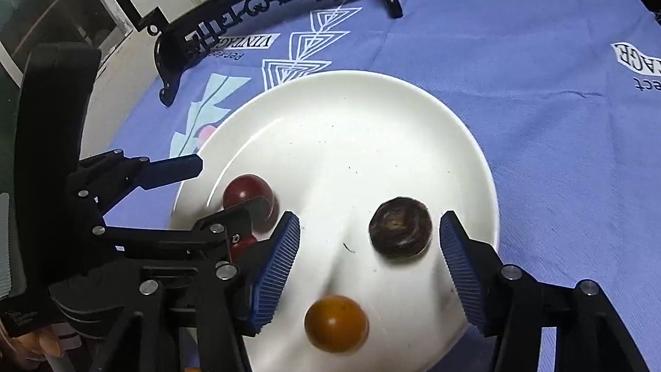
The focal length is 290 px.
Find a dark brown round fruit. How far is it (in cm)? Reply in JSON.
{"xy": [400, 228], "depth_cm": 16.4}
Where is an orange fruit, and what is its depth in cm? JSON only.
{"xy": [337, 323], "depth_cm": 13.1}
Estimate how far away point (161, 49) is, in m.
0.34
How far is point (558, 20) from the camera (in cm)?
27.3
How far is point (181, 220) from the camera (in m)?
0.20
